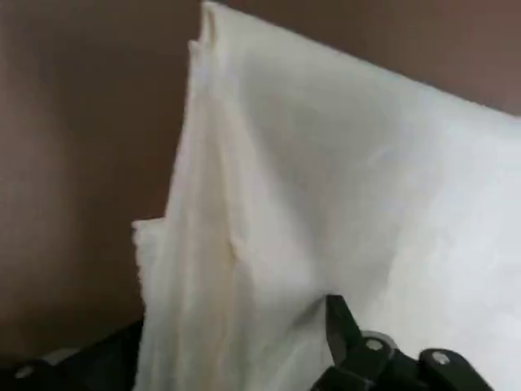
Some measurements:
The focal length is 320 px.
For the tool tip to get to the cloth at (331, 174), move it 4.2 cm right, 6.3 cm up and 0.5 cm forward.
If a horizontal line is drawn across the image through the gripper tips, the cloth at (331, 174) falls above it.
